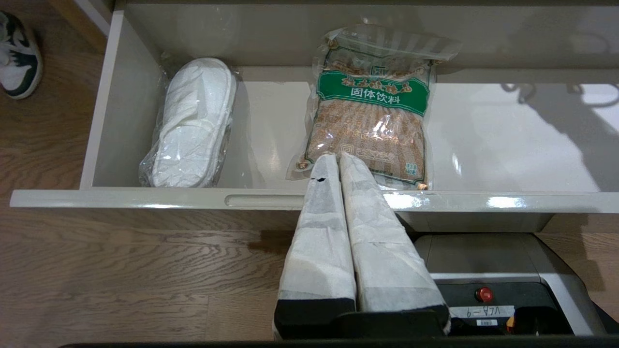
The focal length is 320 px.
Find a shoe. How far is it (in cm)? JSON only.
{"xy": [17, 58], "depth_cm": 100.6}
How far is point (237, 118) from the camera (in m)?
0.569
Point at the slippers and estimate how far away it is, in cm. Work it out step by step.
Location: (195, 123)
Opposite edges: (163, 118), (225, 130)
Apparent size = √((225 - 163)² + (130 - 118)²) = 63 px
Physical size ≈ 10.0 cm
Depth = focal length · physical size / apparent size = 320 · 10.0 / 63 = 50.8 cm
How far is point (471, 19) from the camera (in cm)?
46.0
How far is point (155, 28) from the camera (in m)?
0.486
